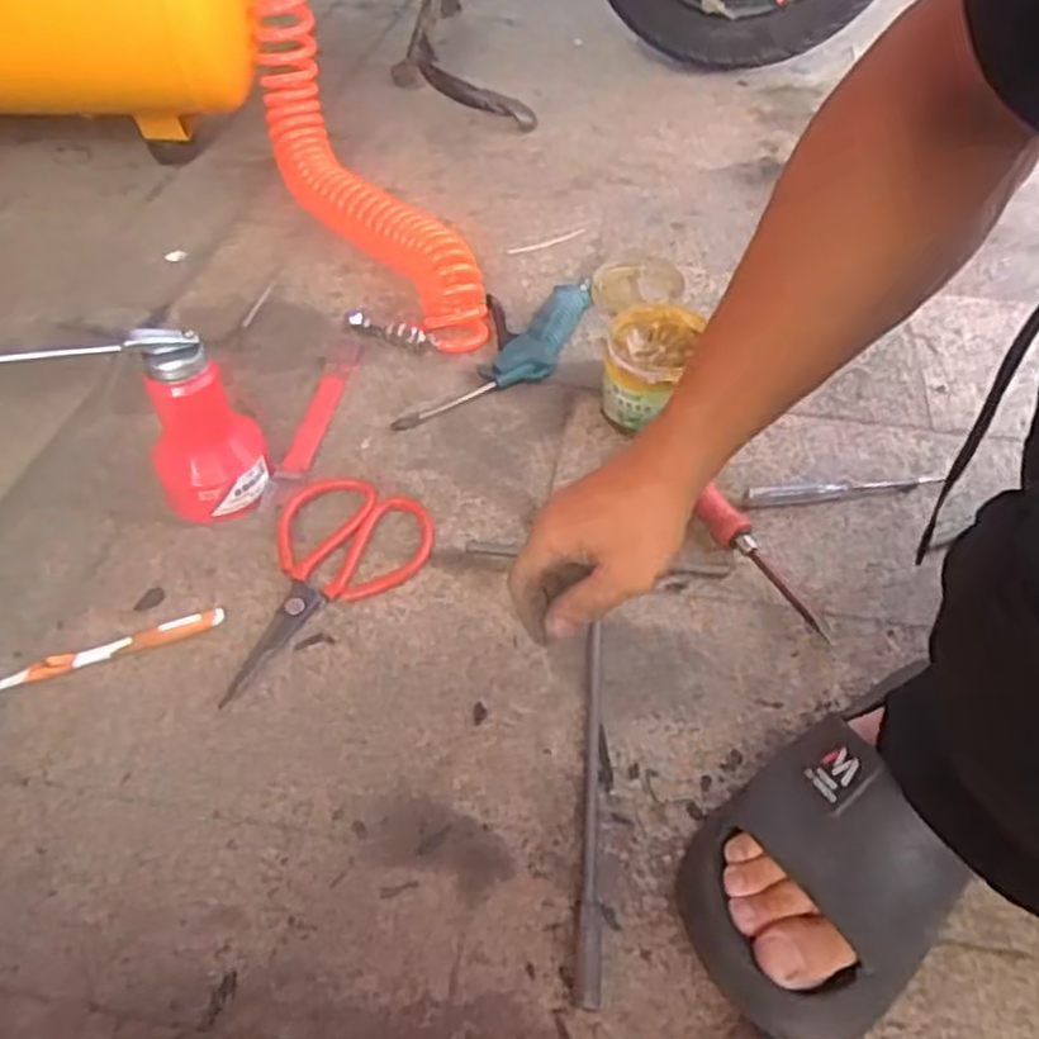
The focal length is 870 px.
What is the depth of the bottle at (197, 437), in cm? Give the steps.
Endpoints: (178, 330), (222, 521)
Physical size ≈ 13.4 cm
Size in pixels = sqrt((222 - 178)^2 + (521 - 330)^2) = 196 px
Distance = focal length * physical size / size in pixels = 870 * 13.4 / 196 = 59.5 cm
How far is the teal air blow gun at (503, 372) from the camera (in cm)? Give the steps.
Endpoints: (402, 431), (583, 282)
Physical size ≈ 20.3 cm
Size in pixels = sqrt((583 - 402)^2 + (431 - 282)^2) = 234 px
Distance = focal length * physical size / size in pixels = 870 * 20.3 / 234 = 75.5 cm
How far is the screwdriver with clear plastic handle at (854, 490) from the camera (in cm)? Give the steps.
Endpoints: (740, 499), (945, 480)
Physical size ≈ 15.6 cm
Size in pixels = sqrt((945 - 740)^2 + (499 - 480)^2) = 206 px
Distance = focal length * physical size / size in pixels = 870 * 15.6 / 206 = 65.9 cm
